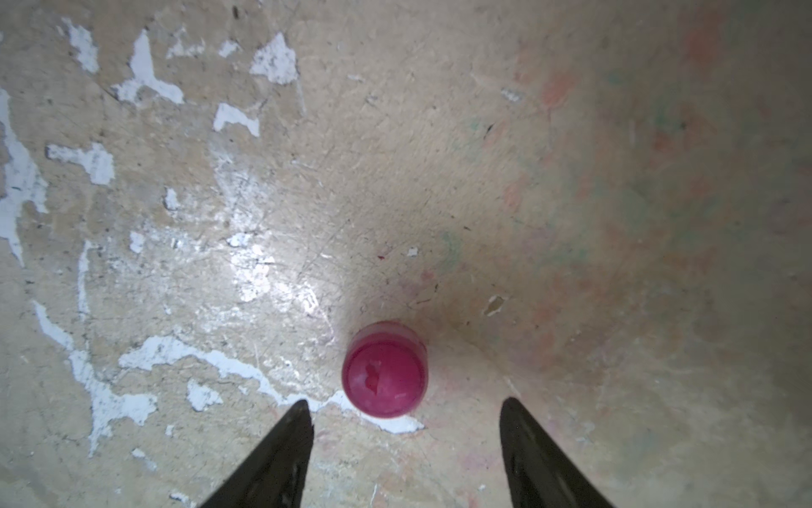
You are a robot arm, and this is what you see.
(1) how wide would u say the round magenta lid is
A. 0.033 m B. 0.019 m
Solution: A
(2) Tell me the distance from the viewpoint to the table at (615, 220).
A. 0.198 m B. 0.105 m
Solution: B
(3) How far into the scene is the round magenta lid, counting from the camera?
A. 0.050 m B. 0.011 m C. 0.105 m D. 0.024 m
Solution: C
